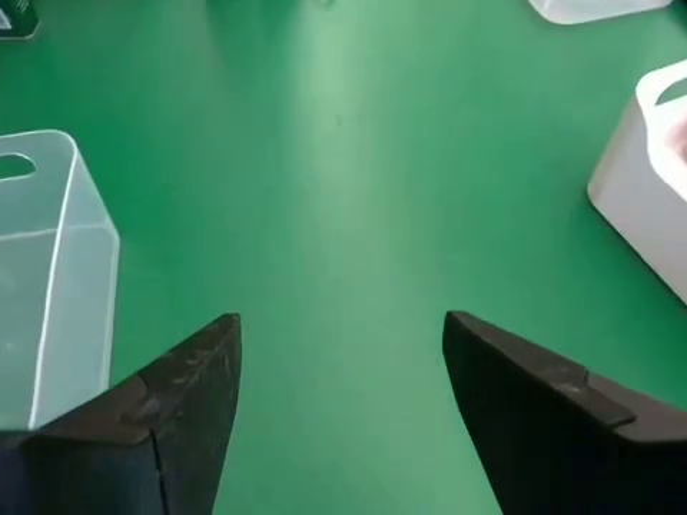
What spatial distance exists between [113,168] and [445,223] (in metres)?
0.25

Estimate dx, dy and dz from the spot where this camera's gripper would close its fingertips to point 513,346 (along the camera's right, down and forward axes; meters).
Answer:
(0.031, -0.003, -0.023)

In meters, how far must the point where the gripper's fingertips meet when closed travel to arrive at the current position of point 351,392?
0.16

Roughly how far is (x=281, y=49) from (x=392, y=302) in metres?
0.27

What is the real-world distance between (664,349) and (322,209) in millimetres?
217

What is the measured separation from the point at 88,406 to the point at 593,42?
1.599 ft

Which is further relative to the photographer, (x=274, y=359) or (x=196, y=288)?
(x=196, y=288)

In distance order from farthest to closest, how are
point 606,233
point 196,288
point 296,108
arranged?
point 296,108, point 606,233, point 196,288

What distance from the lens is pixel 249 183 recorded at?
1.103 ft

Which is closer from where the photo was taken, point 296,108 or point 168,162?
point 168,162

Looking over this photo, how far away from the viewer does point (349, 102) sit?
383 millimetres

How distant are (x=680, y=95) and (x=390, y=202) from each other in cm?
24.0

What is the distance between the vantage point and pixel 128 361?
26.4 centimetres

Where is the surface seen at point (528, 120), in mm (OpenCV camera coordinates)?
(141, -105, 373)

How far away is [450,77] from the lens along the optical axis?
399mm

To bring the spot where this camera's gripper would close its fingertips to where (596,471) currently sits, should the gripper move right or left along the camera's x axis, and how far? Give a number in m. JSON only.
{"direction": "right", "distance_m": 0.033}

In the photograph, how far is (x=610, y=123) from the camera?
37.1 centimetres

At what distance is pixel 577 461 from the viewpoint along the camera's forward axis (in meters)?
0.07

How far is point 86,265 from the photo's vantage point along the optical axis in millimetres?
251

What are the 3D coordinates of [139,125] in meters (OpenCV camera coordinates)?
(-0.168, -0.109, 0.369)

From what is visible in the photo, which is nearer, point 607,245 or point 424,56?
point 607,245

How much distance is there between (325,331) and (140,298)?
0.393 feet

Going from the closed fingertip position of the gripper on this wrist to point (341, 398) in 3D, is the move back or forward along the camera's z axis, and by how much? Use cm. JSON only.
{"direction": "forward", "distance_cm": 14.7}

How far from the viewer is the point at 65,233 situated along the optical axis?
0.737ft

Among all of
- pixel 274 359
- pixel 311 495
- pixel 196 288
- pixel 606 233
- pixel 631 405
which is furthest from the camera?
pixel 606 233

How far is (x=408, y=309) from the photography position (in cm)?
28.6

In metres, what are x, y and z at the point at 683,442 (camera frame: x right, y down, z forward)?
(0.035, 0.019, 0.051)
